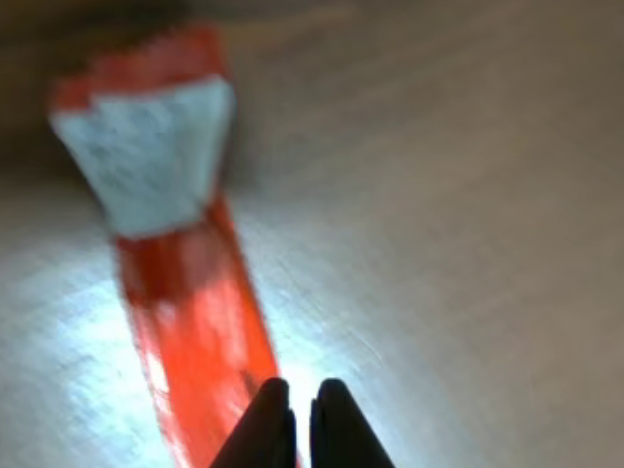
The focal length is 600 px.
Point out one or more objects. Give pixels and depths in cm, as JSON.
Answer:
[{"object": "single red sachet", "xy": [186, 282], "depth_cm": 12.9}]

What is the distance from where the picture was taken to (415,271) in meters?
0.15

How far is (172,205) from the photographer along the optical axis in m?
0.12

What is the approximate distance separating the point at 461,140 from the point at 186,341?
77 mm

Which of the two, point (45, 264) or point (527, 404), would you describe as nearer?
point (45, 264)

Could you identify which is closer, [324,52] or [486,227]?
[324,52]

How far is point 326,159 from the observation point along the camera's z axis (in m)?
0.13

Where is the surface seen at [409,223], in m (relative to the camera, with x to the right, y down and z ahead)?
(0.023, -0.003, 0.142)

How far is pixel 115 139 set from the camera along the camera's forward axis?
11.3cm

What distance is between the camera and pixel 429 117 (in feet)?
0.44

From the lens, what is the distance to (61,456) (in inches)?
5.37

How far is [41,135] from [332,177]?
6.1 centimetres

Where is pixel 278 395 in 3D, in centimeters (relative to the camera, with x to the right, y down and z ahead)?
(-0.5, 2.3, 8.8)

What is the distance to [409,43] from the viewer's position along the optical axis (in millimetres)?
128

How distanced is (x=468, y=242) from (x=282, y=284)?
4.7cm

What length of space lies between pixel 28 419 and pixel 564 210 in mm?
136

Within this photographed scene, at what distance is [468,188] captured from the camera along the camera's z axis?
0.14 m

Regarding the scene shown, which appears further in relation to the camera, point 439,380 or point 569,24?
point 439,380
